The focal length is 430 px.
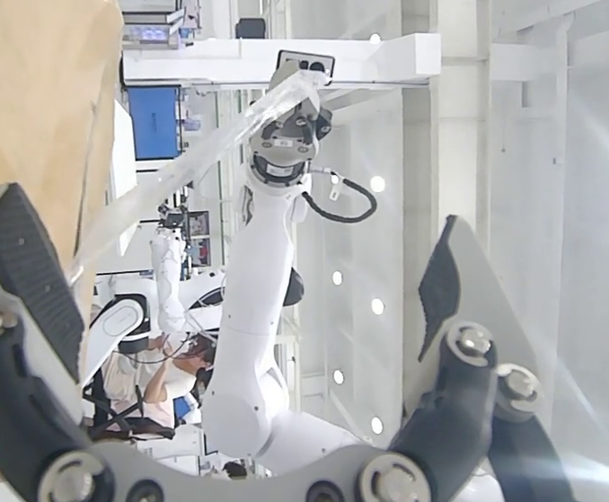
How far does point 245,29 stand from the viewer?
5.554 m

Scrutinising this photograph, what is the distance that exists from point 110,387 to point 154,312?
864 millimetres

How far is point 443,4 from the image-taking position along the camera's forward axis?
4.418 m

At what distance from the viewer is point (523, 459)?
0.083 meters

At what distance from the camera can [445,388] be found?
3.21 inches

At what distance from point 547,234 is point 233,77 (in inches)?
160.49

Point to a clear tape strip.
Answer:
(190, 165)

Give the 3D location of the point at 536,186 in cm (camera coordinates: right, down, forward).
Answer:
(229.1, -65.3, 455.7)

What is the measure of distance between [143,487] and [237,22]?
6405 millimetres

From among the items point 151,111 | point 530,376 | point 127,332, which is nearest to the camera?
point 530,376

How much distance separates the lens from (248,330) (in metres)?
0.565

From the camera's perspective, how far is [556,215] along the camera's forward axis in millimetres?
4430

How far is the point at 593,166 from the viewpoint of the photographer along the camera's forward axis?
4.021 m

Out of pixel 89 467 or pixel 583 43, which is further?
pixel 583 43

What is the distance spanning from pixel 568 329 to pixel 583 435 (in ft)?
3.219

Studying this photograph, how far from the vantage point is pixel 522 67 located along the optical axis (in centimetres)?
441.3

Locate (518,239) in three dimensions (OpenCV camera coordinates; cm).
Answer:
(221.7, -13.6, 484.3)

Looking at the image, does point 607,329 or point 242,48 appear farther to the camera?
point 242,48
